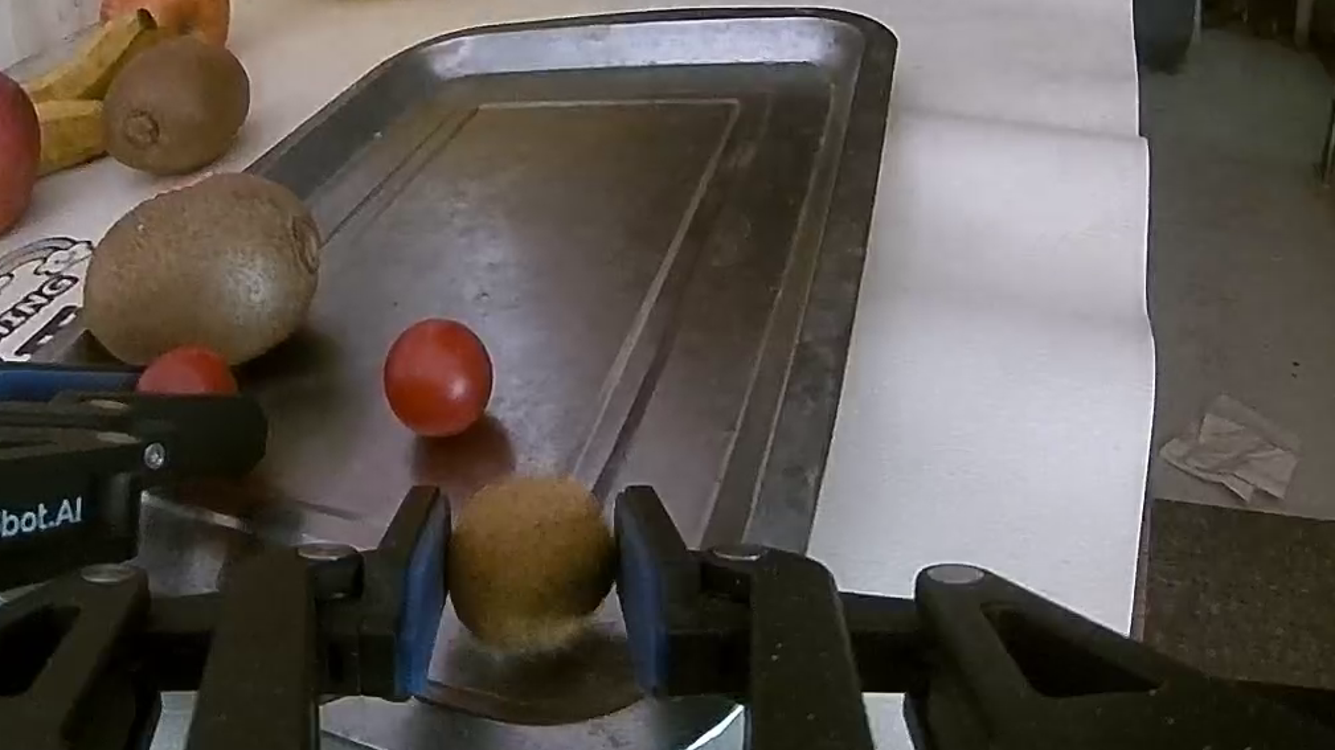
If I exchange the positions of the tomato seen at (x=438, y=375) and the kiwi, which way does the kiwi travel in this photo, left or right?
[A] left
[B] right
B
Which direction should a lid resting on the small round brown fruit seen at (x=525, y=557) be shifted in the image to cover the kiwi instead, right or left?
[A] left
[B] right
A
